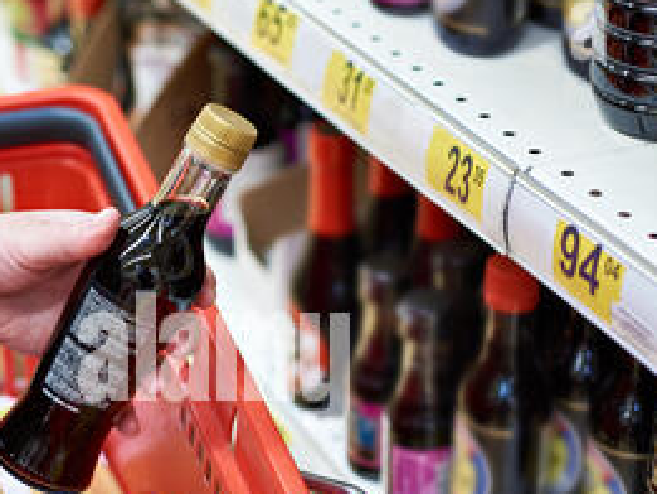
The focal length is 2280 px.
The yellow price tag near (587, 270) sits 1.19m from the camera.
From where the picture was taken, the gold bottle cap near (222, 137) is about 1.22m away.
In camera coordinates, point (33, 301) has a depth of 1.41m.
